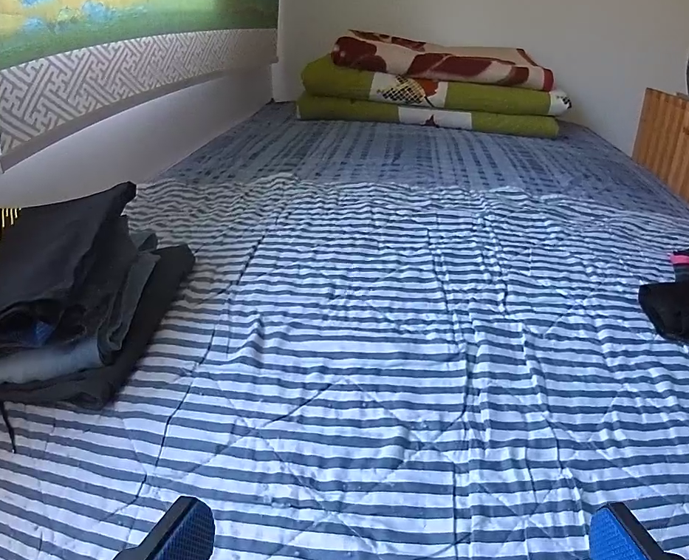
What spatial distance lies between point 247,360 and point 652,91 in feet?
4.903

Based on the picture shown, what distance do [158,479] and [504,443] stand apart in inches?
12.44

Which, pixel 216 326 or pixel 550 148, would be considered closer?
pixel 216 326

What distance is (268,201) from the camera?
0.848 meters

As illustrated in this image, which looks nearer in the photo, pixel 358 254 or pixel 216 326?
pixel 216 326

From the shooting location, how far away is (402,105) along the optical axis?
138.1 cm

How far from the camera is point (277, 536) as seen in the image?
1.006 feet

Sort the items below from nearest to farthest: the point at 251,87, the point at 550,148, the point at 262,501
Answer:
the point at 262,501
the point at 550,148
the point at 251,87

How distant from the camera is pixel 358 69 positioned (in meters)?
1.363

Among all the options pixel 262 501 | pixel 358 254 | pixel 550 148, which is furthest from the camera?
pixel 550 148

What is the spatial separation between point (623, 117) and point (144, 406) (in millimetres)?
1998

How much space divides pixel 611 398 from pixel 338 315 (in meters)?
0.328

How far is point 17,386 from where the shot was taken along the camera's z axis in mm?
430

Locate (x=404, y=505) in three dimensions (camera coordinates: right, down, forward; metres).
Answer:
(0.045, 0.178, 0.327)

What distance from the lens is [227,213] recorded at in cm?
81.3

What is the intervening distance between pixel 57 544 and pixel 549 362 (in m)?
0.531

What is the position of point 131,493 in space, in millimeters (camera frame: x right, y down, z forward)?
(-196, 177, 340)

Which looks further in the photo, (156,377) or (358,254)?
(358,254)

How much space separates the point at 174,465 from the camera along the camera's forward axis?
1.205 feet

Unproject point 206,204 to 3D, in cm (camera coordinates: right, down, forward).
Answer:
(-27.2, -15.5, 86.3)

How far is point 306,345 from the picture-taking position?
1.631ft

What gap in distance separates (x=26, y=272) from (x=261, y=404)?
0.311 meters

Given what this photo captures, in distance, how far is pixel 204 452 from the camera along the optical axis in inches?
14.90
